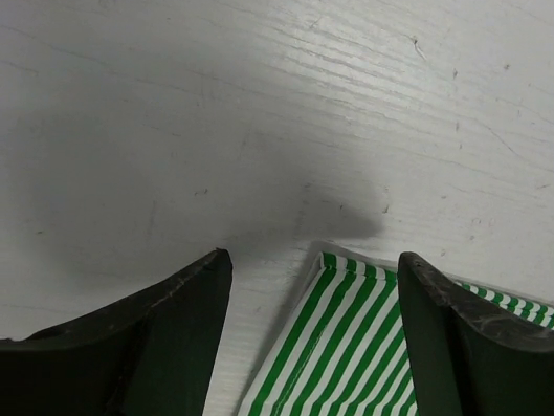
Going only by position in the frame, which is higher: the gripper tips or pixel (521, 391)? the gripper tips
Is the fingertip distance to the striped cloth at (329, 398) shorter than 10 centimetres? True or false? true
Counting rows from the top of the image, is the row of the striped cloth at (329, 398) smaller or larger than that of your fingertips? larger
